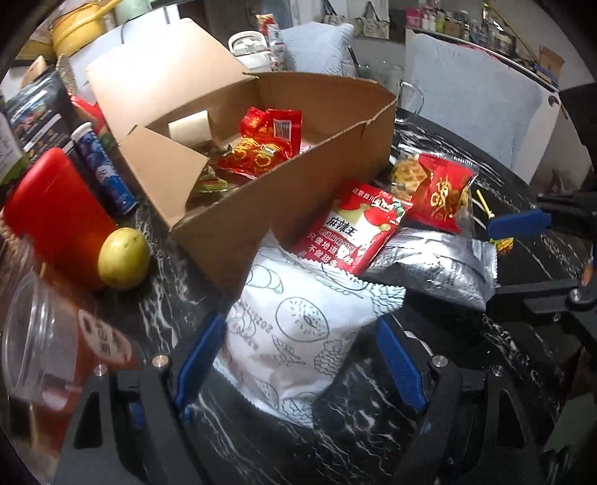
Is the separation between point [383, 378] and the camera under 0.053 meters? no
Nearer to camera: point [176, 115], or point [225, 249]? point [225, 249]
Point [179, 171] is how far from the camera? approximately 0.108 meters
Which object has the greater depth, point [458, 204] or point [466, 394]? point [458, 204]
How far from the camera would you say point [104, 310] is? approximately 0.168 meters
